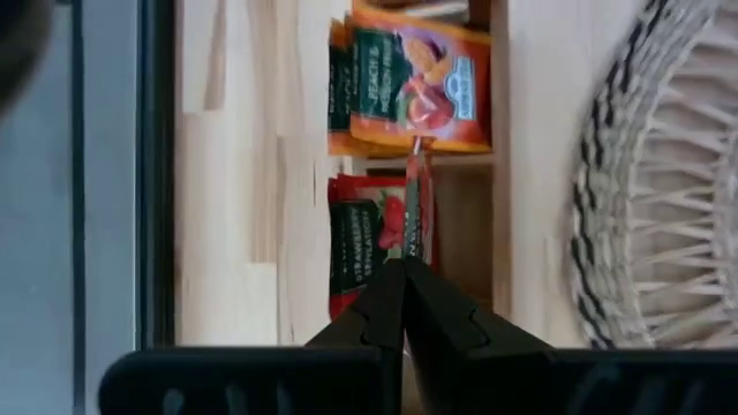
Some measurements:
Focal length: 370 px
> i need the depth for the orange sachet at pixel <421, 69>
Reply in plain English.
Close to 0.171 metres.
> Is the distance from the camera to the surface at <543, 314> greater than the distance to the surface at <383, 208>? Answer yes or no.
Yes
> How much distance separates the camera from the surface at <76, 235>? Reply in plain English.
Around 1.402 metres.
> For this image, is the surface at <20, 219> less than 0.8 metres away from the camera? Answer yes or no.
No
> What is the depth value of the surface at <667, 371>? Reply in plain English.
Roughly 0.035 metres from the viewpoint.
